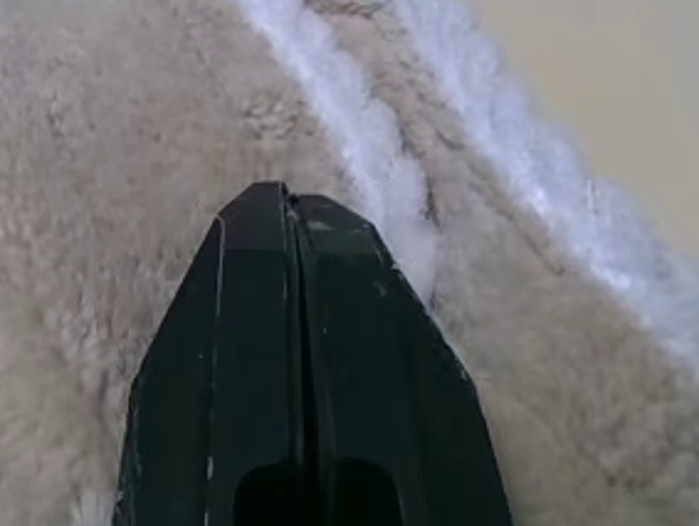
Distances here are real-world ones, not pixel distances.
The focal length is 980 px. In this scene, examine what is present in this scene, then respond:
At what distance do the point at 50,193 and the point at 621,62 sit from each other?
4.18 inches

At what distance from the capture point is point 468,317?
0.13 metres

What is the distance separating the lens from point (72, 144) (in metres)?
0.13

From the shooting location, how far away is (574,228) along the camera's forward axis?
0.13m

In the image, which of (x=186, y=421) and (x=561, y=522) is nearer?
(x=186, y=421)

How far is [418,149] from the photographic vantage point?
0.14 meters

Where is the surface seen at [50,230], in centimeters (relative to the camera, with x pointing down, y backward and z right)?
(-0.4, -12.0, -3.8)

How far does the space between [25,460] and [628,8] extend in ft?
0.46

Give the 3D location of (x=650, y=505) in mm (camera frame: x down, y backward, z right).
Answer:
(27, -120, 33)

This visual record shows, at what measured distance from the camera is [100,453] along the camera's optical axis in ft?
0.35

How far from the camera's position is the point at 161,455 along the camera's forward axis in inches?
3.18

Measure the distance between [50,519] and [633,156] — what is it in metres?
0.11

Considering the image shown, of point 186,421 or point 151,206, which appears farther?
point 151,206

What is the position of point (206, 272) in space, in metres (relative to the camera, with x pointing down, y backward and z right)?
(0.001, -0.103, -0.015)

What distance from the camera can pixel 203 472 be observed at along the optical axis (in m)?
0.08

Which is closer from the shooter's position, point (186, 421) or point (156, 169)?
point (186, 421)

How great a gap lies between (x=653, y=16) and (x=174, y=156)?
102mm

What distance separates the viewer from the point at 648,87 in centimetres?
17.5

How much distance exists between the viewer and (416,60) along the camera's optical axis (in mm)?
152

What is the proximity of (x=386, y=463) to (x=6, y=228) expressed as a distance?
6.2cm

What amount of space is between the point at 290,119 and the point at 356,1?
1.19 inches
